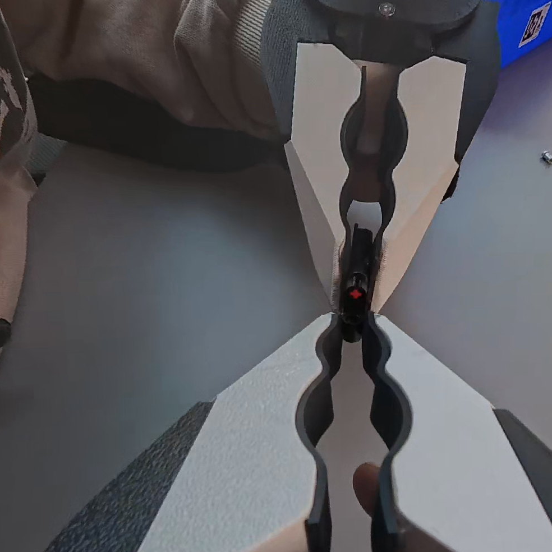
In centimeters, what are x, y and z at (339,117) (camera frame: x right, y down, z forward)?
(2.5, -5.5, 17.3)

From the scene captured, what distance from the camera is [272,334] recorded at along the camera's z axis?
9.27 inches

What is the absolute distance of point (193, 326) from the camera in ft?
0.794

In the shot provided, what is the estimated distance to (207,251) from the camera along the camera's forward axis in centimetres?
28.2

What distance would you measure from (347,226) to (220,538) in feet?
0.381

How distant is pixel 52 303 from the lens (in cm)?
25.9

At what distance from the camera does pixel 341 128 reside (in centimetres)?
17.2

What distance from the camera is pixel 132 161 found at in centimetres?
34.5

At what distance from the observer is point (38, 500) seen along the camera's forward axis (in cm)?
18.4

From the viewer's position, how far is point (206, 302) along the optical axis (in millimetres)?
254

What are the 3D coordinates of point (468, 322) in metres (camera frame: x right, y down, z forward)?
(0.106, 0.025, 0.233)

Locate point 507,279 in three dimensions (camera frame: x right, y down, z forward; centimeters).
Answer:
(13.9, 0.2, 25.4)

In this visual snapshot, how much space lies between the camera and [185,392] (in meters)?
0.215
